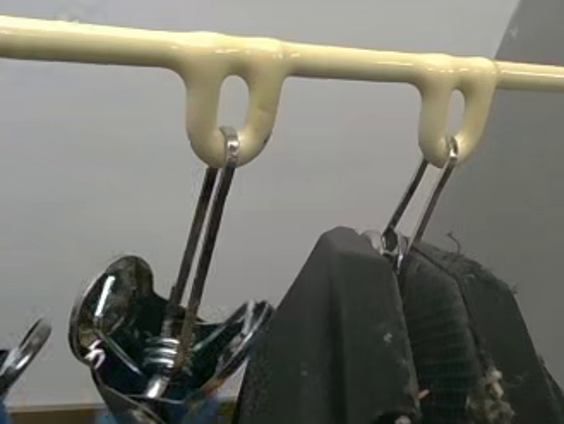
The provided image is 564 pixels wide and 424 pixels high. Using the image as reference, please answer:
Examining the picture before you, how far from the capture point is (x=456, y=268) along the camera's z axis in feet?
0.284

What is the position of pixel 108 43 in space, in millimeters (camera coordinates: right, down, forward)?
(-25, -25, 101)

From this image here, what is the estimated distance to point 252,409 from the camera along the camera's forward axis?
70 mm

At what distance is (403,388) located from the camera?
0.064 metres

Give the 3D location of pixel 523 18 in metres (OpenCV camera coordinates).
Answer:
(0.344, -0.276, 0.941)

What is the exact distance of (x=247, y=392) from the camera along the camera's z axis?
74 mm

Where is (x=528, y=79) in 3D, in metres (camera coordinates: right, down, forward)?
(0.046, -0.025, 0.124)

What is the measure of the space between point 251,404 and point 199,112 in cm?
4.4

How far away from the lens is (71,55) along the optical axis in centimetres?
10.8

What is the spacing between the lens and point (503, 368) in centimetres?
6.8

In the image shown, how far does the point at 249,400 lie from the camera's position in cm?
7.2

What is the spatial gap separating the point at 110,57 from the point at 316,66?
1.19 inches

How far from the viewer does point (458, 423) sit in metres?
0.066

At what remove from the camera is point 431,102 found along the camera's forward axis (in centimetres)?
10.7
